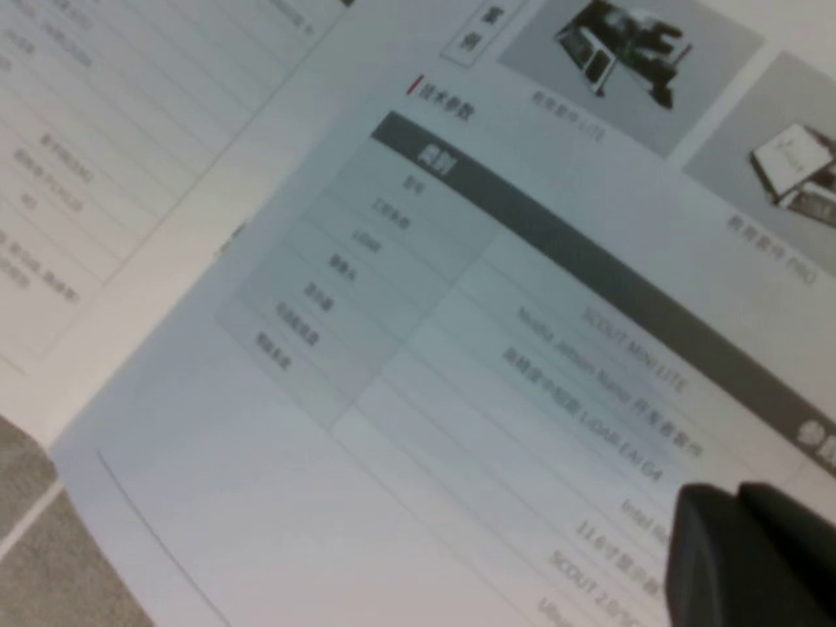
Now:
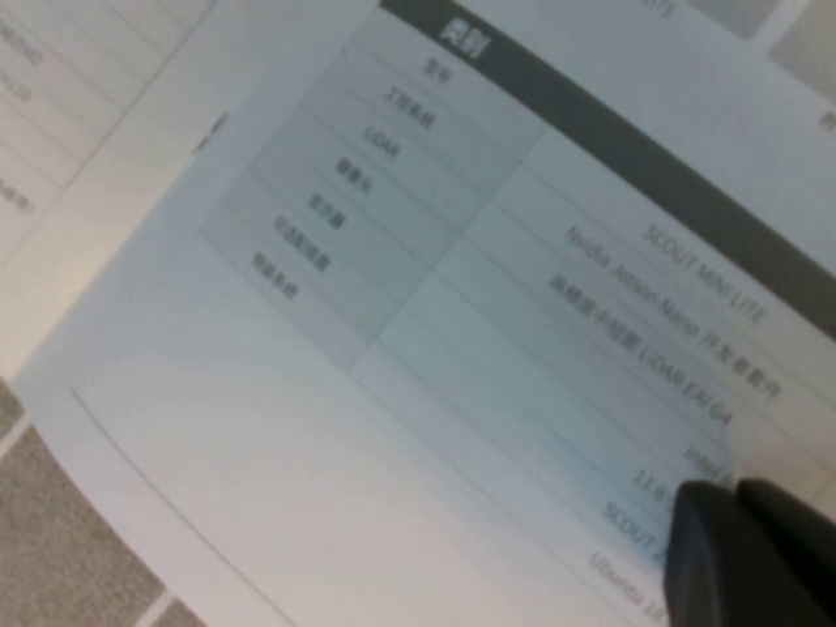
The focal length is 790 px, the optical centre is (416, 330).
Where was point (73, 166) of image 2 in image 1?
[115, 265]
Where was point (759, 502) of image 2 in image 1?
on the gripper
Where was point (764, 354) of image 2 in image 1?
[684, 416]
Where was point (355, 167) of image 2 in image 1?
[344, 261]
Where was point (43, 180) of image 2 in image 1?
[90, 277]
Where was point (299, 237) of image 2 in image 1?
[295, 318]
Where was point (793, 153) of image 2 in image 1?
[703, 248]
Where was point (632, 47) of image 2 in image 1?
[571, 164]
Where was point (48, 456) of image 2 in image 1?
[81, 513]
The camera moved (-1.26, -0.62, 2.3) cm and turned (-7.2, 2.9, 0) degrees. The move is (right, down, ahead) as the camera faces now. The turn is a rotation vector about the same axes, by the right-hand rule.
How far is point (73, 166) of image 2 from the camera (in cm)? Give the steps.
Match in image 1: (115, 265)
Lens distortion: small
Without the rotation = (115, 265) rotated by (7.2, -2.9, 0) degrees = (62, 161)
Disparity in x = 62 - 73 = -11 px
Pixels from centre = 62 - 416 = -354 px
Depth = (focal length · move right - pixels from centre · move ahead) / disparity = (790 · (-1.26) - (-354) · 2.3) / (-11) = (-995.4 - (-814.2)) / (-11) = -181.2 / (-11) = 16.5 cm
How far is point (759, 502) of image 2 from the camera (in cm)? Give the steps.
Match in image 1: it moves with the camera, so can't triangulate
Estimated depth ≈ 10.7 cm
